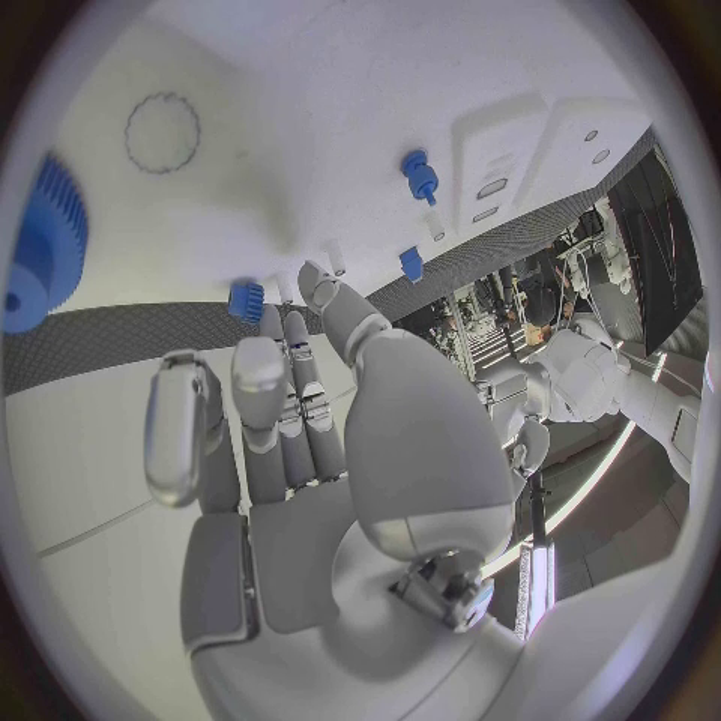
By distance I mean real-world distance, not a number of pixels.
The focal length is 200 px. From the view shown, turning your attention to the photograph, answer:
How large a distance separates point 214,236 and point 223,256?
1.6 cm

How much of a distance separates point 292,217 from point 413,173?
64 mm

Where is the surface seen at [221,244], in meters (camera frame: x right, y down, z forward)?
(-0.068, -0.048, 0.085)

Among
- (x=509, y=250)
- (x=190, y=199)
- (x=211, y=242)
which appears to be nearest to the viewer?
(x=190, y=199)

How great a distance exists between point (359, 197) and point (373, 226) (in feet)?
0.106

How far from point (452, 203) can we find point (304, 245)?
11.5cm

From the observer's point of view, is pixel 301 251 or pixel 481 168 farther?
pixel 301 251

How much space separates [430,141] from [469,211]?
7.7 centimetres

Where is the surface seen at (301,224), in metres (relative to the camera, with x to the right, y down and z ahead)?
(-0.029, -0.061, 0.101)

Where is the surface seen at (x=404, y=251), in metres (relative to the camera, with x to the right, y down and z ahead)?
(0.052, -0.087, 0.187)

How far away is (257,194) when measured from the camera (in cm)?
7.0

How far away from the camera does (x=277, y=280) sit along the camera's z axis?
14.4 cm

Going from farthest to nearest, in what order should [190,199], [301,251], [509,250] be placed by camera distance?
[509,250] > [301,251] > [190,199]

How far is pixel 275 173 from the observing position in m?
0.065

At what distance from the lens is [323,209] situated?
97mm

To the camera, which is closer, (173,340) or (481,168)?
(481,168)

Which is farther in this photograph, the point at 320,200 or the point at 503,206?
the point at 503,206

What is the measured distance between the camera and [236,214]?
0.074 metres

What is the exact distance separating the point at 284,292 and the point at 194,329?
0.331 feet

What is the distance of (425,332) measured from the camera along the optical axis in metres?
1.637

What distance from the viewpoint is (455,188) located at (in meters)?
0.104

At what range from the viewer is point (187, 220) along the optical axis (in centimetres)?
6.0

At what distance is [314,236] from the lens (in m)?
0.117
